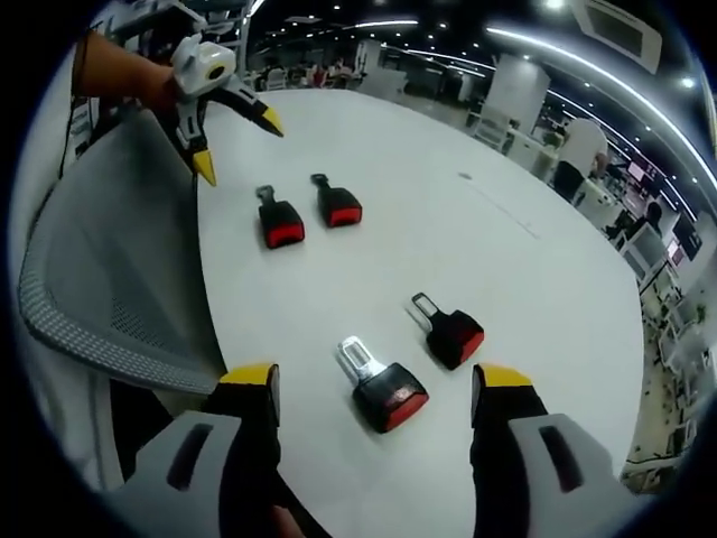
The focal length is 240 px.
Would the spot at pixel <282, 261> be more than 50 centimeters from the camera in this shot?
Nope
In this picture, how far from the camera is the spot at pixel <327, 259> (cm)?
29.6 centimeters
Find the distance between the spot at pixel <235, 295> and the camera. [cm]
23.1 centimeters
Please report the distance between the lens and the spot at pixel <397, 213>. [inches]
16.0 inches
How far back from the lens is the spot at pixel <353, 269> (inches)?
11.5 inches
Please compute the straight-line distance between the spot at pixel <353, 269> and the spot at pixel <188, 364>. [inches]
8.5 inches
